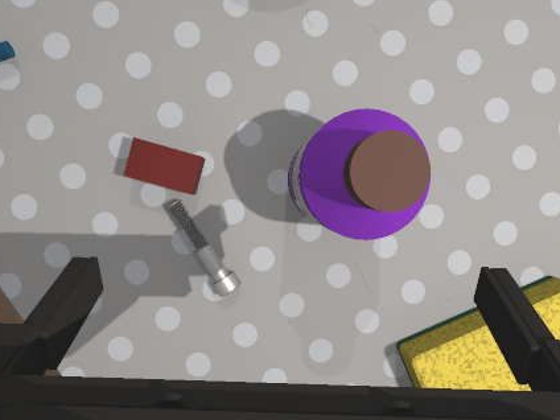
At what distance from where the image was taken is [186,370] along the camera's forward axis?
300 mm

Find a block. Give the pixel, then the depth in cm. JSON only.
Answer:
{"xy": [164, 167], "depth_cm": 27.4}

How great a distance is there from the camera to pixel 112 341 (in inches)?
11.69

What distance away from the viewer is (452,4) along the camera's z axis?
0.300 meters

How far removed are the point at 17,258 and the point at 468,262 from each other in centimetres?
28.1

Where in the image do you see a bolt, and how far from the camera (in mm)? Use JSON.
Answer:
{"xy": [206, 252], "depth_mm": 285}

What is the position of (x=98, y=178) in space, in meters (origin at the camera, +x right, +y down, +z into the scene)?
(-0.111, -0.019, 0.293)

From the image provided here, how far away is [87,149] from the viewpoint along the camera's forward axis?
11.48 inches

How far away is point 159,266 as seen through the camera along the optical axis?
11.68 inches

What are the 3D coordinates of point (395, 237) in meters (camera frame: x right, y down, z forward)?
(0.073, 0.017, 0.304)

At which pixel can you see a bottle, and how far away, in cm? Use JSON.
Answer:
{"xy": [366, 175], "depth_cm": 17.7}

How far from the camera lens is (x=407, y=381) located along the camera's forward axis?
308 mm

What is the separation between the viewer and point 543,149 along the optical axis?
0.307m

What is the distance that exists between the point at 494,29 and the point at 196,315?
0.257 meters

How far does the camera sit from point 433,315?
0.307 meters
